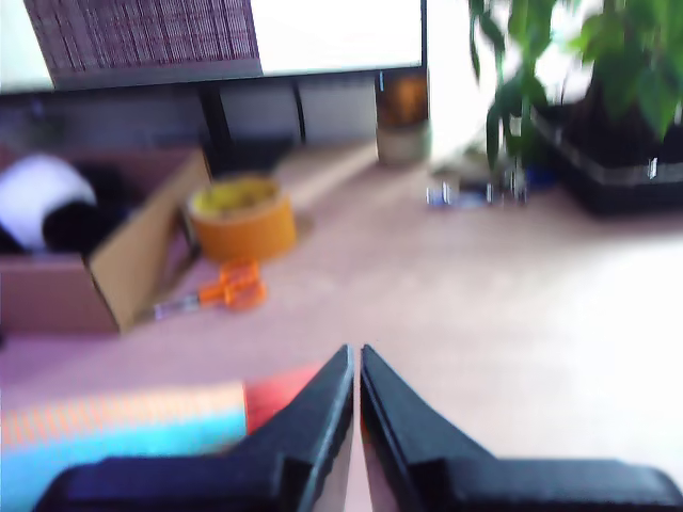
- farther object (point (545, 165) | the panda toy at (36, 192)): point (545, 165)
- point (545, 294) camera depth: 352 mm
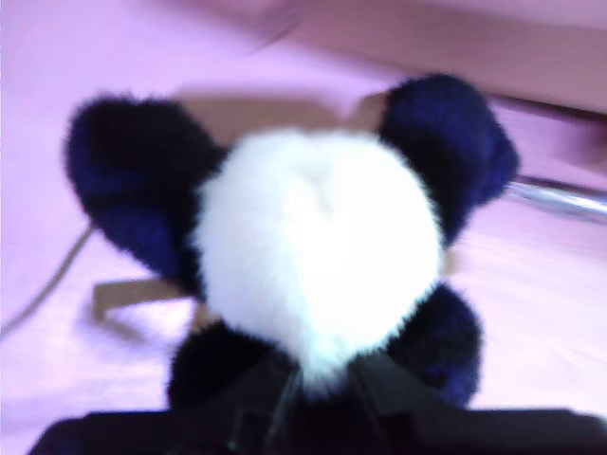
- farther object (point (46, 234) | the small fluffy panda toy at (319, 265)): point (46, 234)
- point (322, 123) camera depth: 249 mm
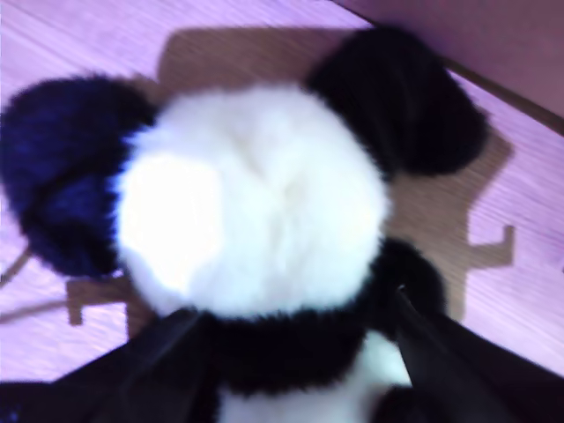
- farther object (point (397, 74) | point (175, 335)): point (397, 74)
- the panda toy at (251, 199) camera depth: 106 mm
